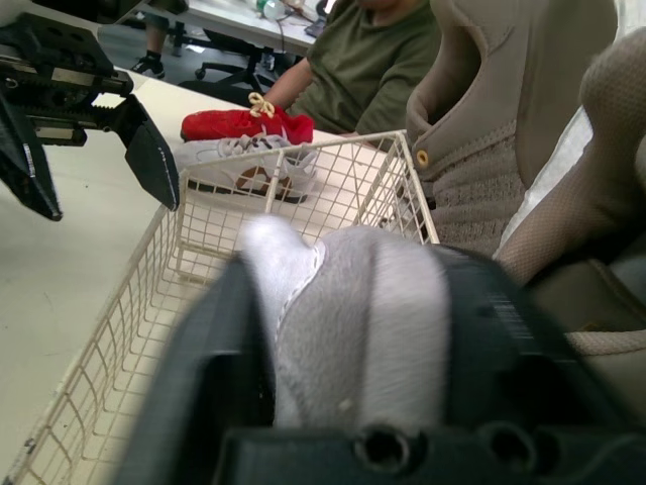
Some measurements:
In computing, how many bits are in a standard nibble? Four bits
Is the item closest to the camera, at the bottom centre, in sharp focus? No, it looks blurry compared with the things farther away.
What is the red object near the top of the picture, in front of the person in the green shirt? It is a red shoe with pale yellowish laces.
closer to camera: the surface at (407,189) or the grey shoe at (353,323)? The grey shoe at (353,323) is closer.
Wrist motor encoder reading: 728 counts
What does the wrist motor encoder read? The wrist motor encoder reads 728 counts.
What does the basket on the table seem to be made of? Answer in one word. Wire
